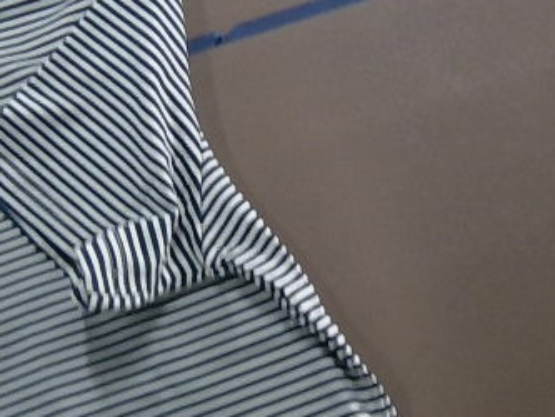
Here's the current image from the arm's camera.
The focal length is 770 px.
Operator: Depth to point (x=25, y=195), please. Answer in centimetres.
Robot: 44.1 cm
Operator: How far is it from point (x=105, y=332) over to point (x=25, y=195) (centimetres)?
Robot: 9.1 cm
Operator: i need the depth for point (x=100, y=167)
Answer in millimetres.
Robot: 440 mm
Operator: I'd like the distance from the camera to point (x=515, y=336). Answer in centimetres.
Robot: 38.1 cm
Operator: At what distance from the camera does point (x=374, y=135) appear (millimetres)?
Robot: 424 mm
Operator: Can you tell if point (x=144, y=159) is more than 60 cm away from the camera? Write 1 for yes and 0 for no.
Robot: 0
